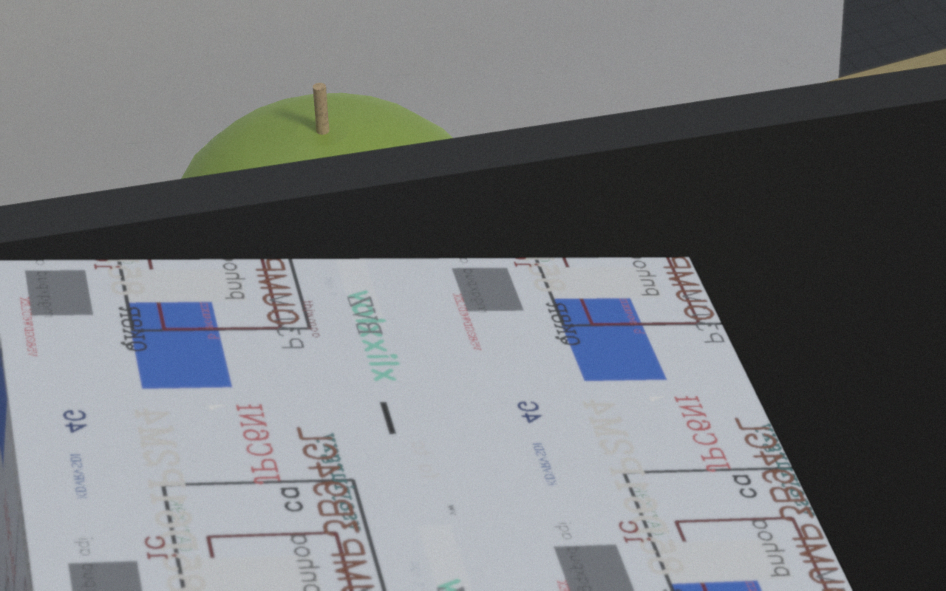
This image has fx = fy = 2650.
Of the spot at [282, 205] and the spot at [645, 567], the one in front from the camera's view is the spot at [645, 567].
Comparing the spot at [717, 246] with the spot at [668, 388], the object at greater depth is the spot at [717, 246].
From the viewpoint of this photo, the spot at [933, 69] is 0.414 m away.
